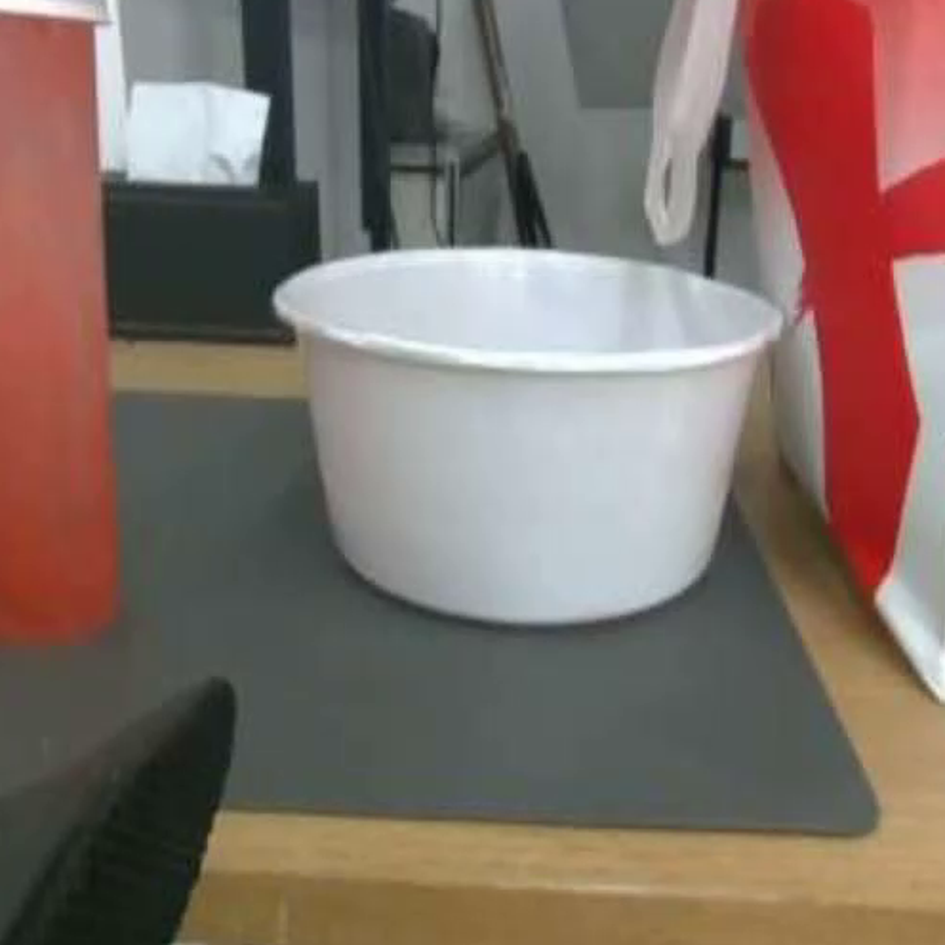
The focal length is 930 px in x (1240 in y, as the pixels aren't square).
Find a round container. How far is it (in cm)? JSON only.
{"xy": [524, 412], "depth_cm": 34.6}
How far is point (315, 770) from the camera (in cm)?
30.4
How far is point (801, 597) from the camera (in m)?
0.439
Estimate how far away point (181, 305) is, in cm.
77.8
